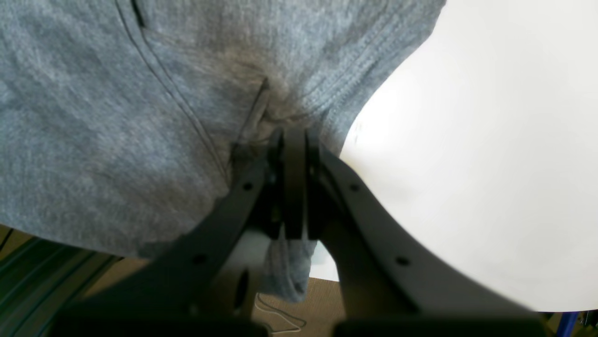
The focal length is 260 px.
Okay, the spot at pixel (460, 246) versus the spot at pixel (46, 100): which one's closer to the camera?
The spot at pixel (46, 100).
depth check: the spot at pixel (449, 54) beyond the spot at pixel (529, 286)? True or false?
False.
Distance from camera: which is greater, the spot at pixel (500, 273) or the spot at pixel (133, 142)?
The spot at pixel (500, 273).
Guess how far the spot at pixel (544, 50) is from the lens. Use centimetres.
15.9 cm.
